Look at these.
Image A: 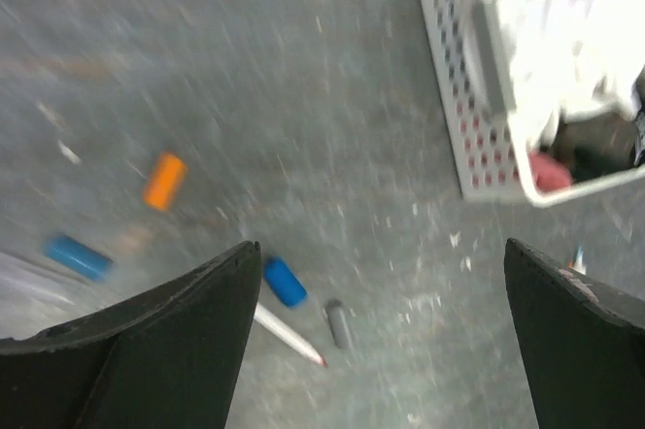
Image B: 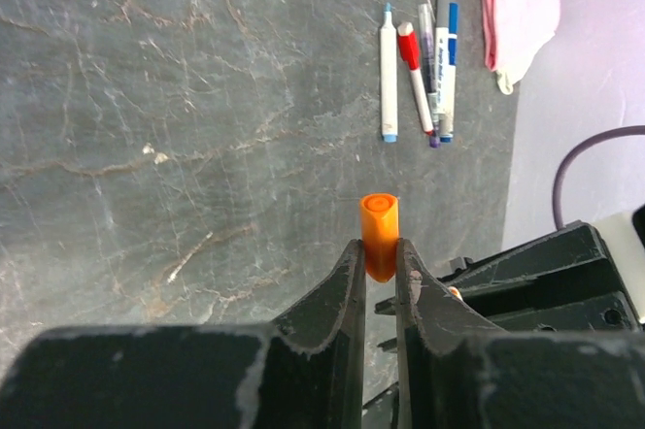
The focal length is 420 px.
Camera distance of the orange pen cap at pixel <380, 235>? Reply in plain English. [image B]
The z-distance from the camera to the orange pen cap at pixel <380, 235> is 13.2 centimetres.
